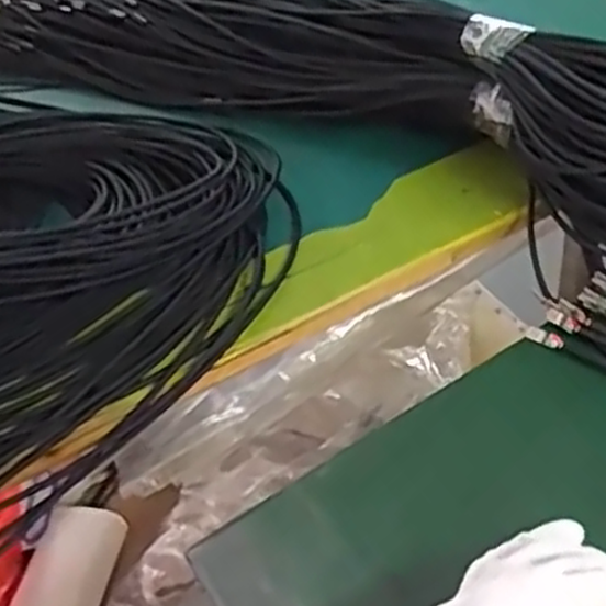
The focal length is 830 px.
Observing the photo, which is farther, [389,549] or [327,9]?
[327,9]

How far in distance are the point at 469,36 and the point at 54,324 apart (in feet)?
1.096

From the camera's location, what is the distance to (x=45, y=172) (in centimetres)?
62.8

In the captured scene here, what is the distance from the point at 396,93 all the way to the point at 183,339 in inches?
9.68

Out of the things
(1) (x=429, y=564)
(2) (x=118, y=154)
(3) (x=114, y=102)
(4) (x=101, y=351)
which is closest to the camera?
(1) (x=429, y=564)

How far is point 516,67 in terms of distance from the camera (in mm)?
534

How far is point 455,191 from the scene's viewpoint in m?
0.597

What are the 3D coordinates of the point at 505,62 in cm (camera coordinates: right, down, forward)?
(13.5, -16.1, 53.8)

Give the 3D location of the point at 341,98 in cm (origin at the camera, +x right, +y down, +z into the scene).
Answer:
(3.0, -15.7, 62.5)

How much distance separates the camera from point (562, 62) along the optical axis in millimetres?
528

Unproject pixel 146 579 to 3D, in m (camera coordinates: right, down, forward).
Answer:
(-0.141, 0.249, 0.783)

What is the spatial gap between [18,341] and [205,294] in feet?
0.371

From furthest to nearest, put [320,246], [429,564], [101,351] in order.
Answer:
[320,246] → [101,351] → [429,564]

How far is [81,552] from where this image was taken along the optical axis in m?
0.785

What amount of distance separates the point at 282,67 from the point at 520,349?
32.1 cm

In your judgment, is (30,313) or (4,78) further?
(4,78)

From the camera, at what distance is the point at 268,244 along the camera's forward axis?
56.0cm

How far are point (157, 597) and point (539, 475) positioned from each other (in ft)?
1.530

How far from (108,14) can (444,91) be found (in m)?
0.360

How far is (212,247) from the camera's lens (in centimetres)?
54.6

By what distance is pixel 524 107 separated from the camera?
0.521 m

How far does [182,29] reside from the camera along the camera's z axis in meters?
0.733
